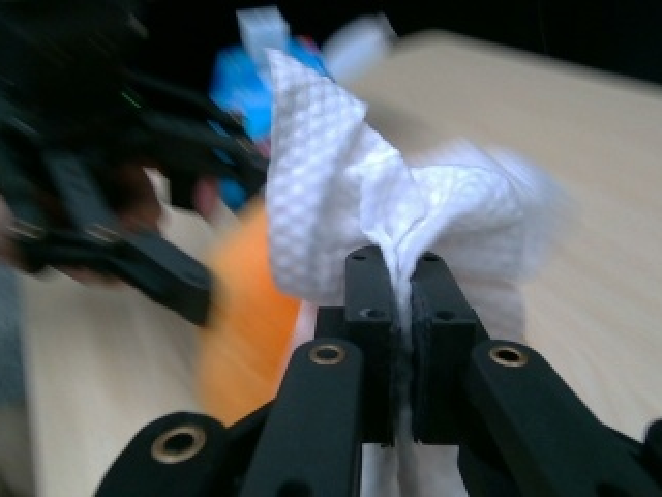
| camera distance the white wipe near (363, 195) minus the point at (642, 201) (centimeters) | -21.9 |
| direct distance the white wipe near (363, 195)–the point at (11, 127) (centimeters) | 14.6 |
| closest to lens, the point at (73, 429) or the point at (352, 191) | point at (352, 191) |
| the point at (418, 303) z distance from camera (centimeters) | 8.1 |
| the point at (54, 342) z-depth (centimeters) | 28.1 |
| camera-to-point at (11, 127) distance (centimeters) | 16.8 |
